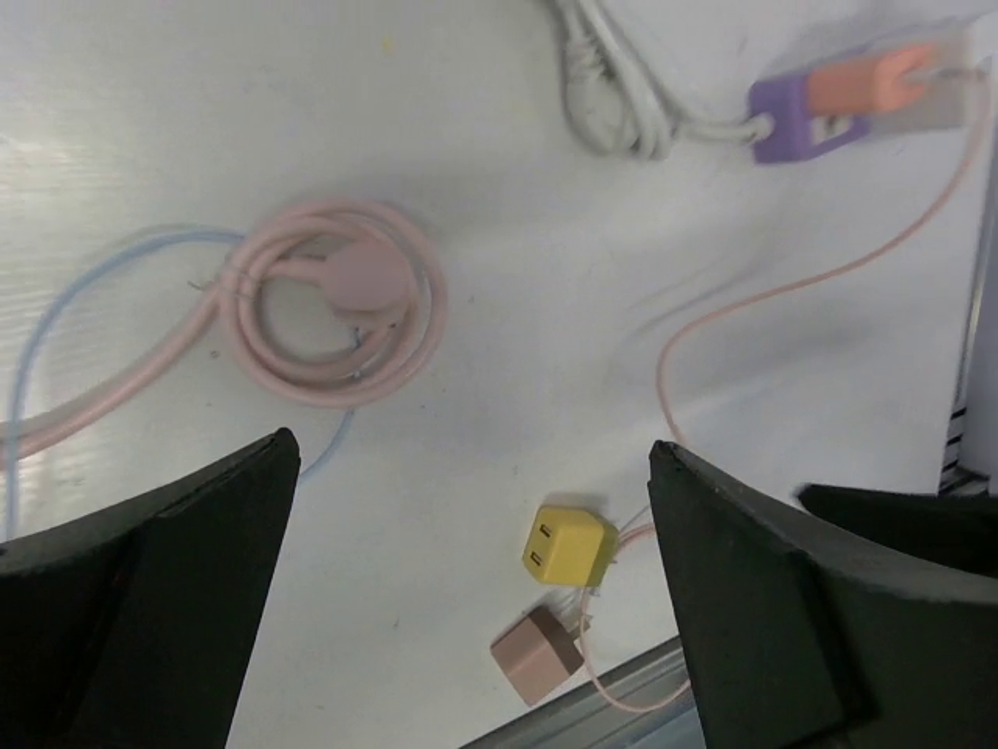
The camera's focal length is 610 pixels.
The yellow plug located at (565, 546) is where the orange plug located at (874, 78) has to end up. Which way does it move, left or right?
left
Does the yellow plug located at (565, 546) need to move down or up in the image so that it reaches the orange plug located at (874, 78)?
up
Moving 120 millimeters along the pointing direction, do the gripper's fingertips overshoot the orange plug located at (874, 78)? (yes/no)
no
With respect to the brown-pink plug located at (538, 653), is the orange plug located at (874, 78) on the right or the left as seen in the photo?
right
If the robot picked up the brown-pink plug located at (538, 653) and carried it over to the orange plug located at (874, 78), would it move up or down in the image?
up
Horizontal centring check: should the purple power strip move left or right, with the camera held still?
left
